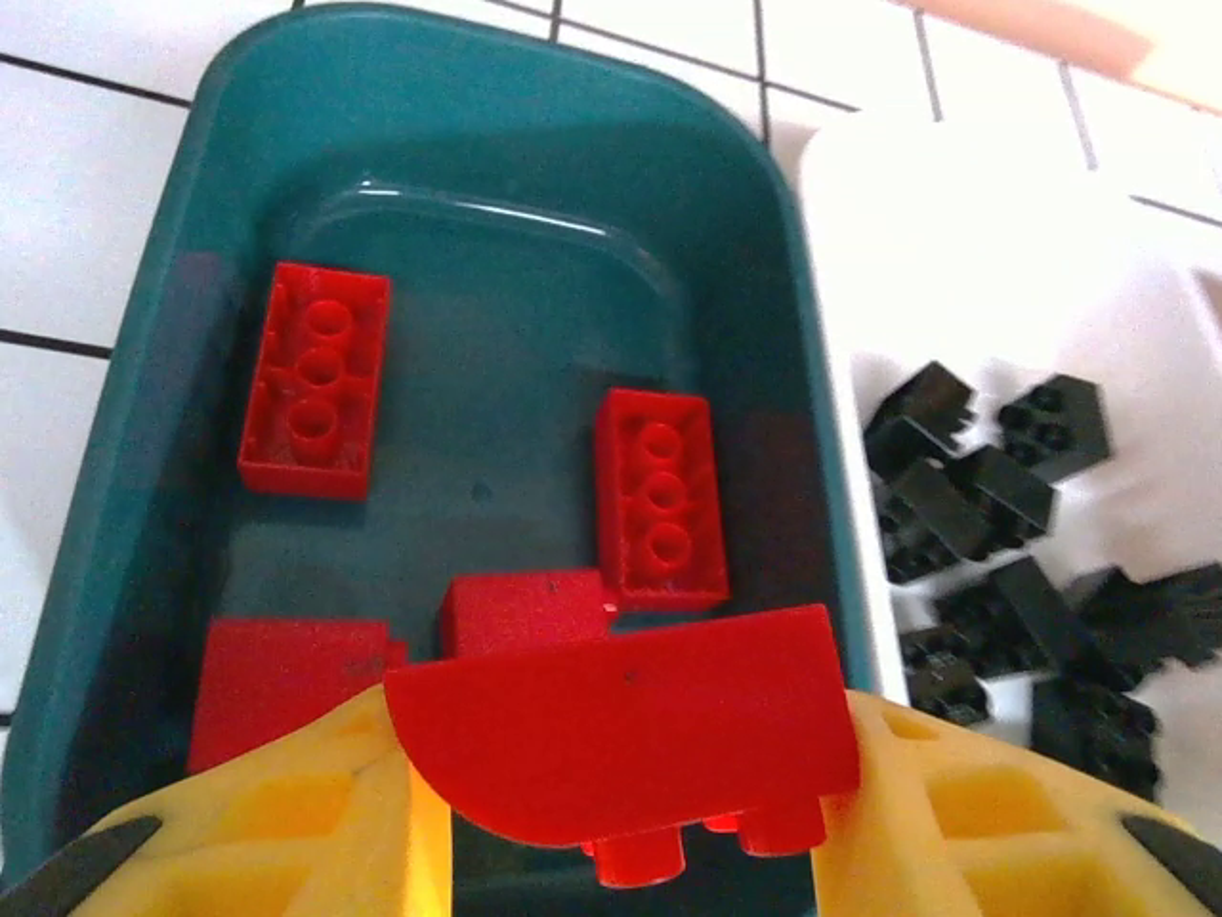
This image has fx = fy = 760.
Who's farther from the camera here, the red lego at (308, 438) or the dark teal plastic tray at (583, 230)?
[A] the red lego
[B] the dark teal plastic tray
[B]
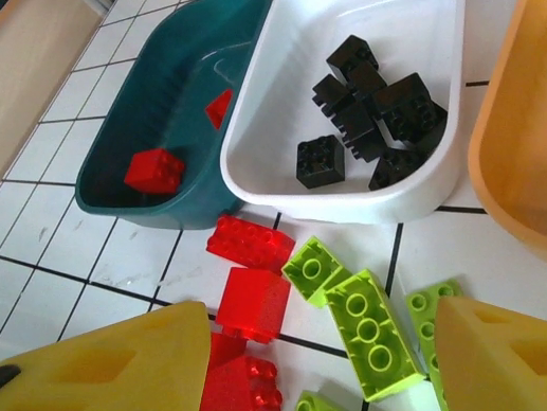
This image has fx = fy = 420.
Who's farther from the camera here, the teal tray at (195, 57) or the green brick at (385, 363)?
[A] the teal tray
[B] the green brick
[A]
